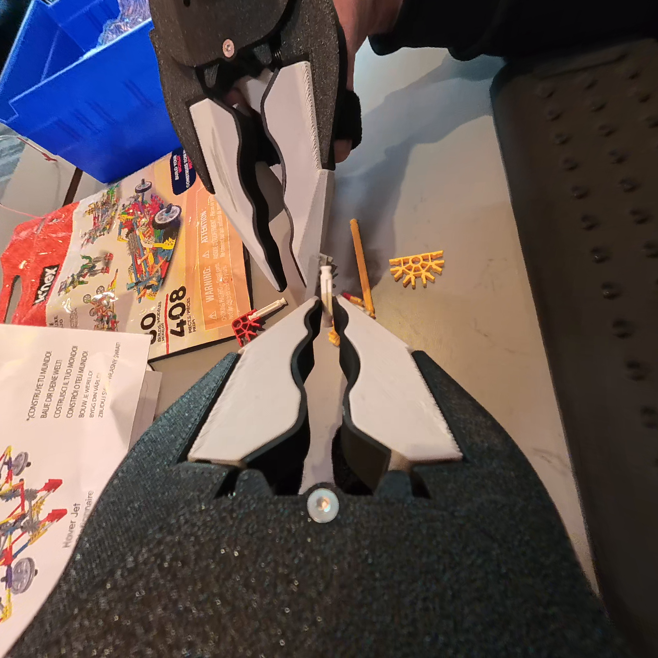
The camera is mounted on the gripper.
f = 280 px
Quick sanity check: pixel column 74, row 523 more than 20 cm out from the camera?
nope
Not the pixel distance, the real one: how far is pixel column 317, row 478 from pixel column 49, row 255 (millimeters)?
around 416 mm
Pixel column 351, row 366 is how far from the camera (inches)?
around 4.1 in
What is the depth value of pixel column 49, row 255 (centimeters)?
around 33.9 cm
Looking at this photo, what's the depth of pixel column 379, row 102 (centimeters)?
around 26.2 cm
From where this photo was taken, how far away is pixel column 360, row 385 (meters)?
around 0.082 m
